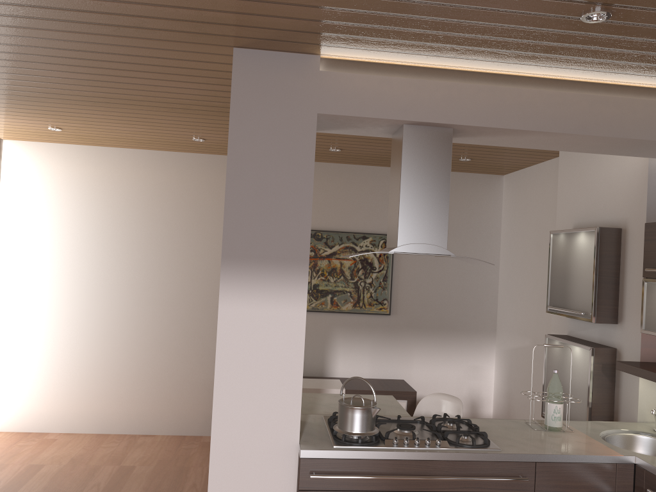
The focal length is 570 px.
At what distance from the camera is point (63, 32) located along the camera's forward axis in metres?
2.52

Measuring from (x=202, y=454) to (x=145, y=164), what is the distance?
8.90 ft

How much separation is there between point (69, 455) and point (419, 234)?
147 inches

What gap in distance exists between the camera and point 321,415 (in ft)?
10.2

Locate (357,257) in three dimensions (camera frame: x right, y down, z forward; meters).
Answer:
(0.29, 0.11, 5.60)

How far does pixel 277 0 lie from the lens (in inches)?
82.4

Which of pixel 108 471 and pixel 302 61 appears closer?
pixel 302 61

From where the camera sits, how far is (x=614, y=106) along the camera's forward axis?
279 cm

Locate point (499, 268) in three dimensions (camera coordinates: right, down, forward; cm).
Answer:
(174, 23, 577)

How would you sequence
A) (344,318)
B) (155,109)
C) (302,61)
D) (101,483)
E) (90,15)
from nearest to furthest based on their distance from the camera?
(90,15) < (302,61) < (155,109) < (101,483) < (344,318)

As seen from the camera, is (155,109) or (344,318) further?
(344,318)

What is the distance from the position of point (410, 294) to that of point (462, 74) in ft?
10.5

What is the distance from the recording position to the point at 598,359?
11.6 feet

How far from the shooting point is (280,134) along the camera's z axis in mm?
2614

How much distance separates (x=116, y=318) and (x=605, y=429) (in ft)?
13.8

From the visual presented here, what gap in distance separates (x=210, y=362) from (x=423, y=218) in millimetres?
3371

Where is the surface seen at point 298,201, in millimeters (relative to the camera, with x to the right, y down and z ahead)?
(-137, -205, 2617)

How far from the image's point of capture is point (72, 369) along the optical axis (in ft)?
17.4

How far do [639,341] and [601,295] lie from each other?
1.14 feet

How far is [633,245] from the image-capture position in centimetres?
344

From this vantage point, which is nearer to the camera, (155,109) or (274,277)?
(274,277)

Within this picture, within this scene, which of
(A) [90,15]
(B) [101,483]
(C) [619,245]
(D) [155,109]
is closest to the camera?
(A) [90,15]

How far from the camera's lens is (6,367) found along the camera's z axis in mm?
5255
